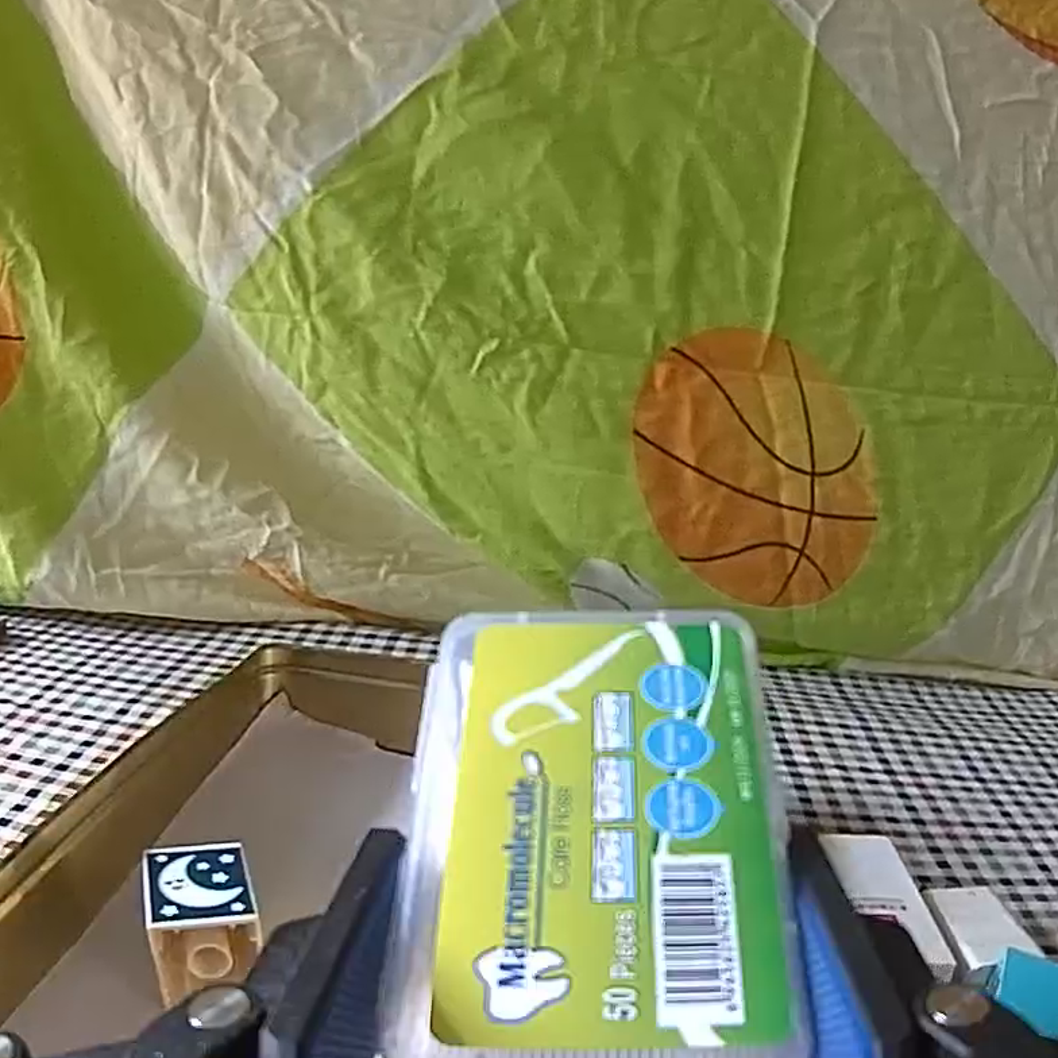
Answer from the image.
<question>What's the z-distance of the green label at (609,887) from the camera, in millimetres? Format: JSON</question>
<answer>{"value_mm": 100}</answer>
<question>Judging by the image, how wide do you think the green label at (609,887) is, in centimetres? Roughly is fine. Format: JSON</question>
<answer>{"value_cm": 4}</answer>
